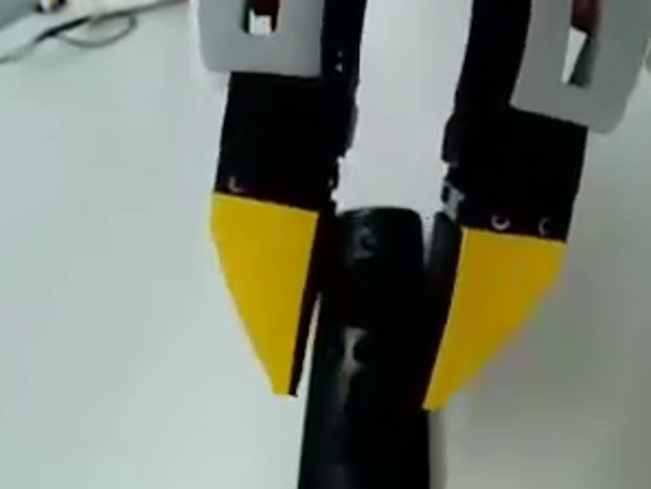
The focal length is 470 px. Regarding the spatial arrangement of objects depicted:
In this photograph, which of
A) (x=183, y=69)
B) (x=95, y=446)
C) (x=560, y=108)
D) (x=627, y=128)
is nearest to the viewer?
(x=560, y=108)

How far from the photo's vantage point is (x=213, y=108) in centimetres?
29.8

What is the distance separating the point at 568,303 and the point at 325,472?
110 millimetres

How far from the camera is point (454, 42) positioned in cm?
32.6

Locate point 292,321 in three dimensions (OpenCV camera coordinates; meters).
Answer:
(-0.007, 0.015, 0.092)

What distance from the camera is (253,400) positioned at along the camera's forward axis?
0.153 metres

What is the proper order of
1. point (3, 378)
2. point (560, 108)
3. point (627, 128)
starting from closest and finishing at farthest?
point (560, 108) → point (3, 378) → point (627, 128)

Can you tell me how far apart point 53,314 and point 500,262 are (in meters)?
0.198

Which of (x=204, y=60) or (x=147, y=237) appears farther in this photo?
(x=147, y=237)

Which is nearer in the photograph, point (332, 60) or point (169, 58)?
point (332, 60)

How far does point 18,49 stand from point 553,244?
2.784ft

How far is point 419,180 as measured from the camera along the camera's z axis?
8.56 inches

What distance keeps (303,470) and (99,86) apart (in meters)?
0.384

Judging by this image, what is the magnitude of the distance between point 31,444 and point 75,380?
3.4 cm

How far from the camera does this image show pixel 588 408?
0.131 meters

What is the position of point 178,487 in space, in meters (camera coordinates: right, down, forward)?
(-0.051, 0.079, 0.134)

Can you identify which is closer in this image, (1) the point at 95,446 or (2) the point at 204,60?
(2) the point at 204,60

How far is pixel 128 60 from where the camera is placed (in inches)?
16.12

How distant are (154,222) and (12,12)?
4.561 feet

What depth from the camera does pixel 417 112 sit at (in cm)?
25.9

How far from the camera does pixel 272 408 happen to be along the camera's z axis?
150 millimetres

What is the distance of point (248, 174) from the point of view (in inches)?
3.27

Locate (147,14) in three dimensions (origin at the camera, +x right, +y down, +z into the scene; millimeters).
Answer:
(-234, -302, 524)
